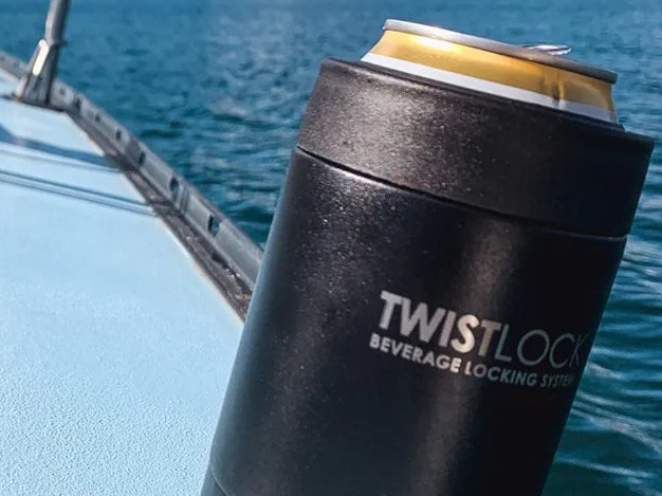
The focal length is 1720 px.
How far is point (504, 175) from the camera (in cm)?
38.8
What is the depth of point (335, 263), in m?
0.409
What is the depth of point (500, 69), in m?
0.394
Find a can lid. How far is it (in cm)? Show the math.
Location: (496, 69)
Opposite edges: (375, 43), (612, 98)
Size in pixels = √((612 − 375)² + (98 − 43)²) = 243 px
Real size ≈ 5.6 cm
Depth = focal length × real size ÷ size in pixels = 1720 × 5.6 ÷ 243 = 39.6 cm
